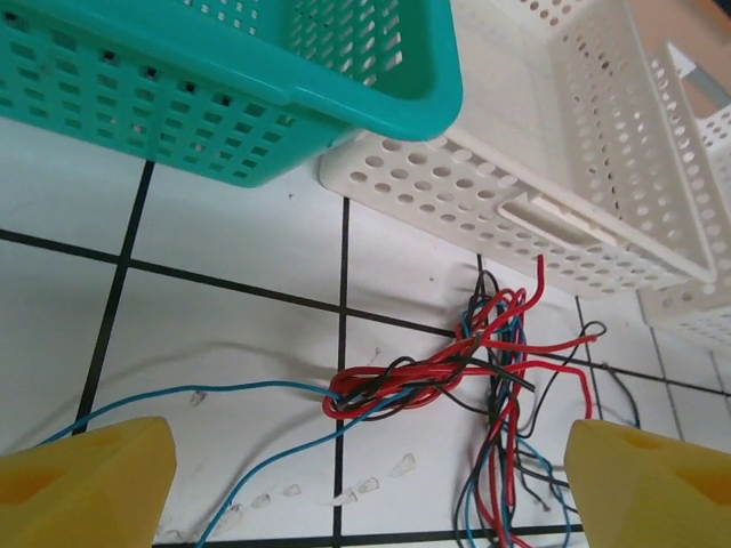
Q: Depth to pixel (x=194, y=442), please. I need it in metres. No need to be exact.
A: 0.17
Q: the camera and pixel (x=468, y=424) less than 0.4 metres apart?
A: yes
